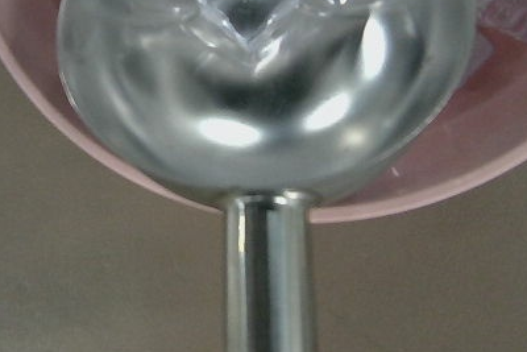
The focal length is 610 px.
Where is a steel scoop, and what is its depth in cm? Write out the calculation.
Position in the image: (260, 75)
Endpoints: (79, 114), (434, 114)
Size in the image = 434 - 79 = 355 px
True size ≈ 8.2 cm
Distance from the camera = focal length × true size / size in the image = 610 × 8.2 / 355 = 14.1 cm
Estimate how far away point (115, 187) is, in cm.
26.5
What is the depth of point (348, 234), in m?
0.244
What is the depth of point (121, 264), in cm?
26.2
